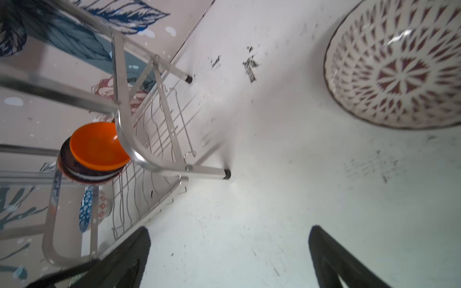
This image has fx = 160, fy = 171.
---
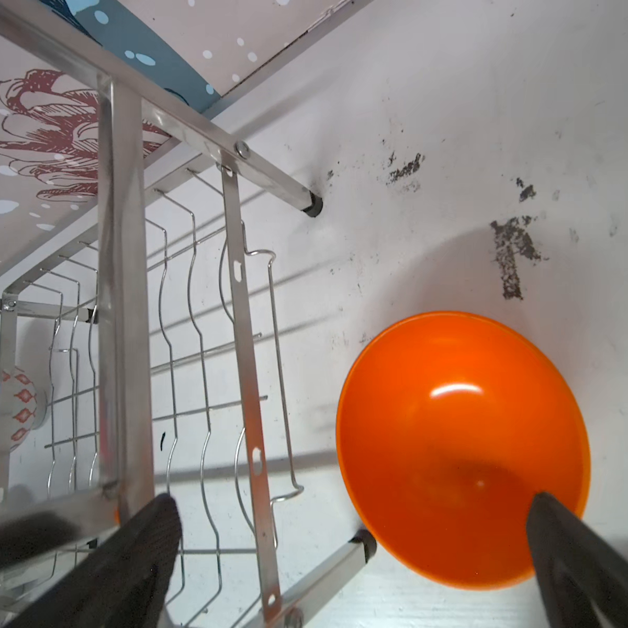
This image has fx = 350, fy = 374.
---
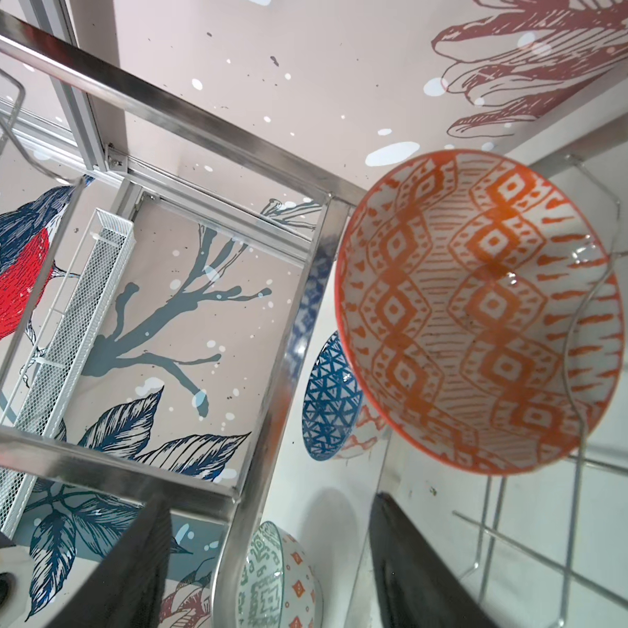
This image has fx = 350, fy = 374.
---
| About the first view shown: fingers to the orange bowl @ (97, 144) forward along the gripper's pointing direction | 25.1 cm |
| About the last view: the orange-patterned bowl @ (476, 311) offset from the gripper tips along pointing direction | 9.5 cm |
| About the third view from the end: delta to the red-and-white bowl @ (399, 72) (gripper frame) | 15.8 cm to the right; 7.4 cm up; 9.7 cm forward |
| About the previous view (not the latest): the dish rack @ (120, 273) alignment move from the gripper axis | 8.3 cm to the left; 4.1 cm up |
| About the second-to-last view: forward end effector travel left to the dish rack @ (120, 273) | 5.8 cm |
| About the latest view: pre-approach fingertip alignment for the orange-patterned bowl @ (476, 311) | 10.5 cm to the right; 0.7 cm up |
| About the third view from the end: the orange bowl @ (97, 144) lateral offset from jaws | 28.2 cm to the left |
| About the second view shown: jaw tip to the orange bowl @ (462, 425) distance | 11.9 cm |
